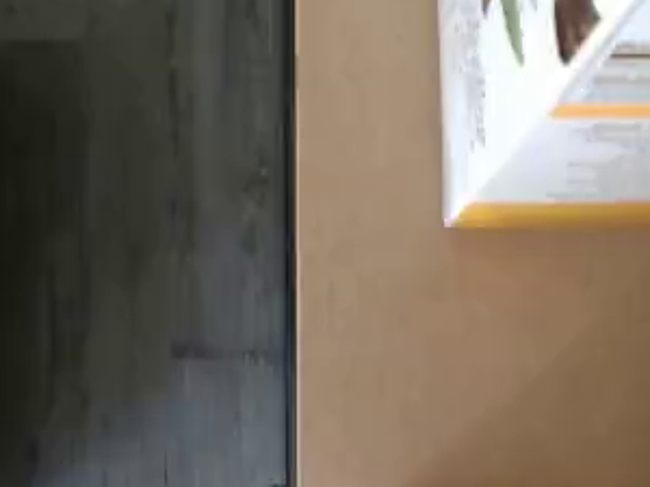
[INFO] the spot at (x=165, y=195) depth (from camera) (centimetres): 100.9
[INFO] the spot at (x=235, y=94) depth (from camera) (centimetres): 102.5
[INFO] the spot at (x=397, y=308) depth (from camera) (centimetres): 25.7
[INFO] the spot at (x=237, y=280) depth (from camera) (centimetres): 100.1
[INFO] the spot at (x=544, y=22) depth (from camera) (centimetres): 15.4
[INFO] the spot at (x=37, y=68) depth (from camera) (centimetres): 102.1
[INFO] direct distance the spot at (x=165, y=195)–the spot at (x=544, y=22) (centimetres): 86.8
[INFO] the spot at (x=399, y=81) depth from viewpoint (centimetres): 26.4
